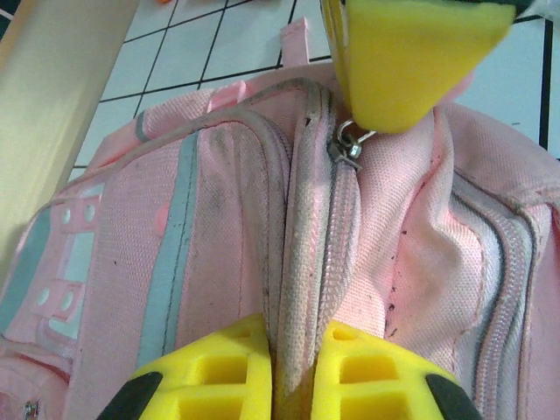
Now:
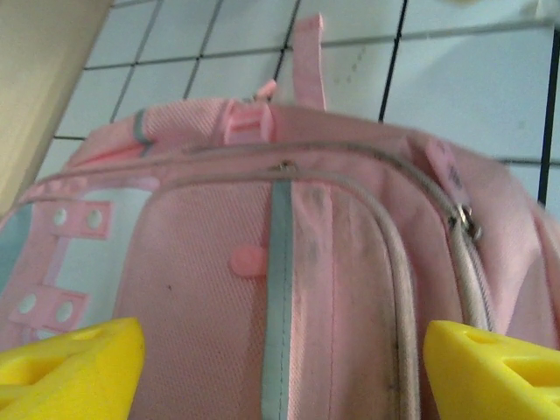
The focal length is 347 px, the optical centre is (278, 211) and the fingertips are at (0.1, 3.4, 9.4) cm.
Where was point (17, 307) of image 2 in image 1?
[36, 301]
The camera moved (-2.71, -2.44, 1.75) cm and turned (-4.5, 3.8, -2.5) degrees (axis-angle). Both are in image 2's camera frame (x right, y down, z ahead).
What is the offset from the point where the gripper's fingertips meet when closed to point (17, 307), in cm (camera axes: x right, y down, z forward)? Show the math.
Same point in image 1: (36, 301)
Lens distortion: small
With the camera's turn undone = (36, 301) rotated by (4.5, -3.8, 2.5) degrees = (1, 265)
Shift in y = 265 − 307 = -42 px
Pixels from centre = 265 − 211 = 54 px
Depth = (focal length × move down − pixels from centre × move ahead) / shift = (347 × (-2.44) − 54 × 1.75) / (-42) = (-846.68 − 94.5) / (-42) = -941.18 / (-42) = 22.4 cm
Right of the camera ≈ -17.0 cm
Down from the camera ≈ 6.3 cm
From the fingertips = (right, down, depth) − fingertips = (-17.0, 6.3, 22.4) − (0.1, 3.4, 9.4) = (-17.1, 2.9, 13.0) cm
Between the fingers? no
